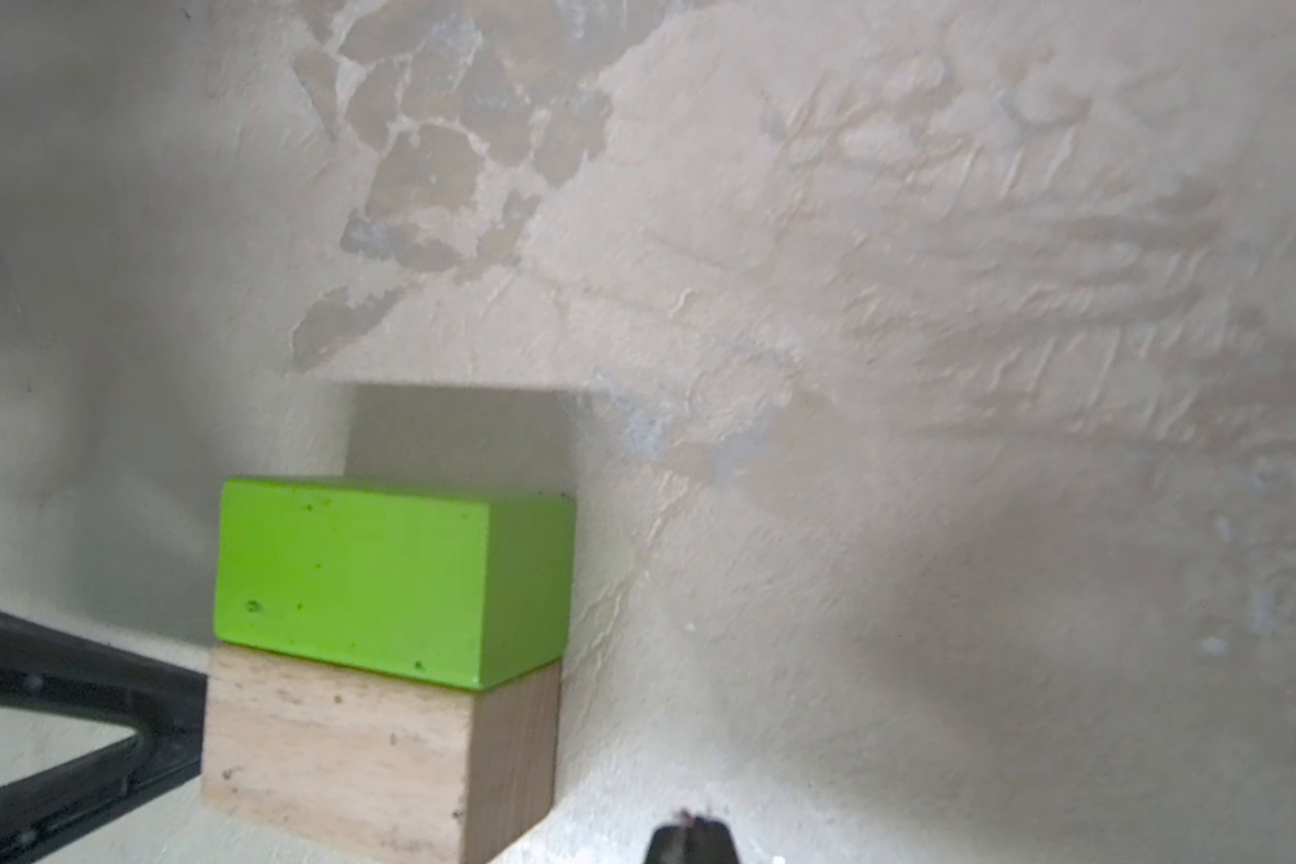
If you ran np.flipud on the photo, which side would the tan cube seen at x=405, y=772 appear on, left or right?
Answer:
Left
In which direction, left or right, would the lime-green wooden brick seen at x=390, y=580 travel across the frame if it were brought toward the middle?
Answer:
Right
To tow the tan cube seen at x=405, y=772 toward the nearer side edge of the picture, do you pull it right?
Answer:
No
